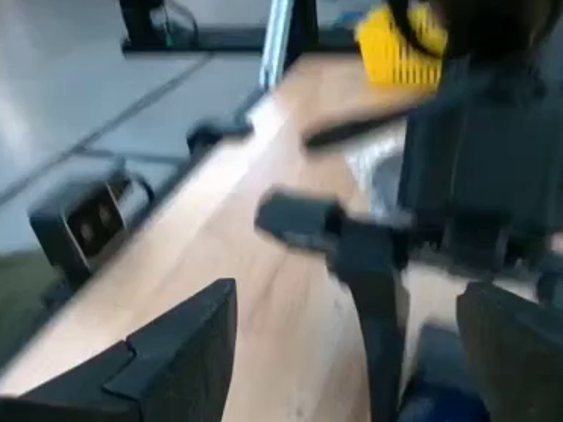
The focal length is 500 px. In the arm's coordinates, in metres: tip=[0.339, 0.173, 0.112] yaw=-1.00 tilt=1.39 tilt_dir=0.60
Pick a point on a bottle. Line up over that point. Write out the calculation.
Bottle: pixel (436, 421)
Going straight down, the gripper lands: below the image
Error right in the image: about 0.031 m
Error up in the image: about 0.036 m
Image right, in the arm's axes = (cos(yaw), sin(yaw)) = (cos(-1.00), sin(-1.00)) = (0.540, -0.841)
Image up, in the arm's axes = (-sin(yaw), cos(yaw)) = (0.841, 0.540)
Move = error right * image right + error up * image up = 0.031 * (0.540, -0.841) + 0.036 * (0.841, 0.540) = (0.047, -0.007) m
New position = tip + move = (0.339, 0.173) + (0.047, -0.007) = (0.386, 0.166) m
Length of the move = sqrt(0.047^2 + (-0.007)^2) = 0.048 m
Lined up before moving (within 0.02 m)? 0.048 >= 0.02, so no
